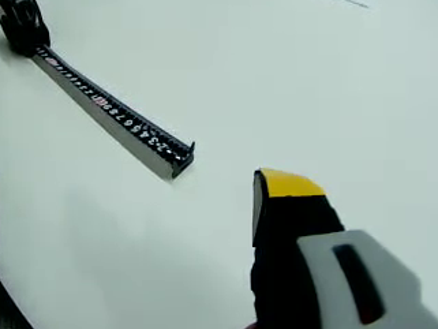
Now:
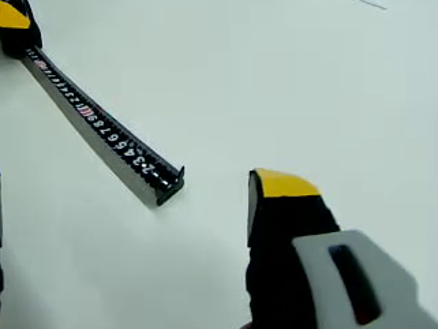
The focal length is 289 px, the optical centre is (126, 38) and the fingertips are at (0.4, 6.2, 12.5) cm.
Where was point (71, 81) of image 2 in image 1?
[83, 75]
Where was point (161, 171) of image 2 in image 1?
[174, 148]
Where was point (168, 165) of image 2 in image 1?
[179, 143]
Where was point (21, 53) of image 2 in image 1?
[31, 52]
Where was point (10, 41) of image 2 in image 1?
[19, 40]
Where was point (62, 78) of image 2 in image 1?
[73, 73]
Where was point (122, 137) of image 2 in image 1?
[136, 121]
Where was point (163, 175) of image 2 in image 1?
[176, 151]
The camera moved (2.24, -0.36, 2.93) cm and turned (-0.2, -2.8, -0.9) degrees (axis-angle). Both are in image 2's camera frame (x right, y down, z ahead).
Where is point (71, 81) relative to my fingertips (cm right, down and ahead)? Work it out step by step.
Match in image 1: (83, 75)
Lens distortion: small
With the camera's turn undone = (83, 75) rotated by (0.2, 2.8, 0.9) degrees = (97, 73)
Disparity in x = 97 − 71 = 26 px
Pixels from centre = 97 − 126 = -29 px
Depth = (focal length × move right − pixels from centre × move ahead) ÷ disparity = (289 × 2.24 − (-29) × 2.93) ÷ 26 = (647.36 − (-84.97)) ÷ 26 = 732.33 ÷ 26 = 28.2 cm
Right of the camera ≈ -5.5 cm
Down from the camera ≈ 4.3 cm
From the fingertips = (right, down, depth) − fingertips = (-5.5, 4.3, 28.2) − (0.4, 6.2, 12.5) = (-5.9, -1.9, 15.7) cm
Between the fingers? no
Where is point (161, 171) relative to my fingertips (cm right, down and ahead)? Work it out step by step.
Match in image 1: (174, 148)
Lens distortion: significant, but it mostly cancels in the depth
With the camera's turn undone = (174, 148) rotated by (0.2, 2.8, 0.9) degrees = (187, 149)
Disparity in x = 187 − 161 = 26 px
Pixels from centre = 187 − 126 = 61 px
Depth = (focal length × move right − pixels from centre × move ahead) ÷ disparity = (289 × 2.24 − 61 × 2.93) ÷ 26 = (647.36 − 178.73) ÷ 26 = 468.63 ÷ 26 = 18.0 cm
Right of the camera ≈ 2.4 cm
Down from the camera ≈ 9.0 cm
From the fingertips = (right, down, depth) − fingertips = (2.4, 9.0, 18.0) − (0.4, 6.2, 12.5) = (2.0, 2.8, 5.5) cm
Between the fingers? no
